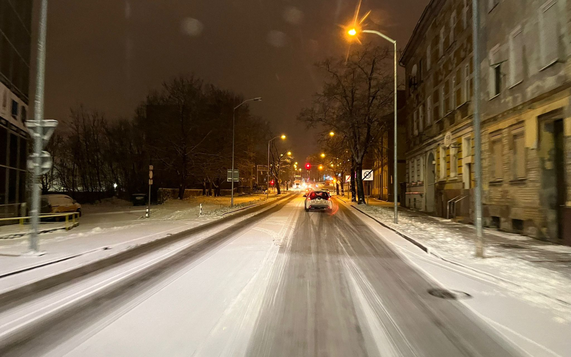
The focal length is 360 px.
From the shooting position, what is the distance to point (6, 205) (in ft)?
58.9

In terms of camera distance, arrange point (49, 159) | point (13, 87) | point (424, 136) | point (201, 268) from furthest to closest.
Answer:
1. point (424, 136)
2. point (13, 87)
3. point (49, 159)
4. point (201, 268)

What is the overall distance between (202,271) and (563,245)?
1047cm

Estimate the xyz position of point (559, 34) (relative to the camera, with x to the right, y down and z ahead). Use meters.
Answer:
(8.40, -4.40, 11.19)

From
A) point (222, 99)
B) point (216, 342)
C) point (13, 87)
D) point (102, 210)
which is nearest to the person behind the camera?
point (216, 342)

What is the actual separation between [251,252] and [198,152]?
3243 centimetres

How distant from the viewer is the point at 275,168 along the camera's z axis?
69500mm

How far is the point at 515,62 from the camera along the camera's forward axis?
13766 millimetres

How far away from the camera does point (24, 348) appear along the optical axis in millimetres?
3891

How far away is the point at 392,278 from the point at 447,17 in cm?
1915

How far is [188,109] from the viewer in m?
40.7

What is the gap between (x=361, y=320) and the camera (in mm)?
4848

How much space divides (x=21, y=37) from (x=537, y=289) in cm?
2542

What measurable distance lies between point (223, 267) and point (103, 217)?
18.6 metres

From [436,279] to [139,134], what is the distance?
5212 centimetres

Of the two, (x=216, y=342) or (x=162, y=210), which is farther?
(x=162, y=210)

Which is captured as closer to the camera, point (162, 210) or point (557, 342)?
point (557, 342)

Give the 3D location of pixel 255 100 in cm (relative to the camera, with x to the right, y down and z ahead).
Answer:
(-260, -669, 3123)

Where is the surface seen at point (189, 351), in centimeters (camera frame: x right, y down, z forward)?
(-100, 180, 380)

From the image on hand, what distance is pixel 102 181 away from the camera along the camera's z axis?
2153 inches

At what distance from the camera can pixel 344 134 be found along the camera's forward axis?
32.9 metres

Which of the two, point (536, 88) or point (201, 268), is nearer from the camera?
point (201, 268)

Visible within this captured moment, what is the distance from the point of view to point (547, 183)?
39.3ft
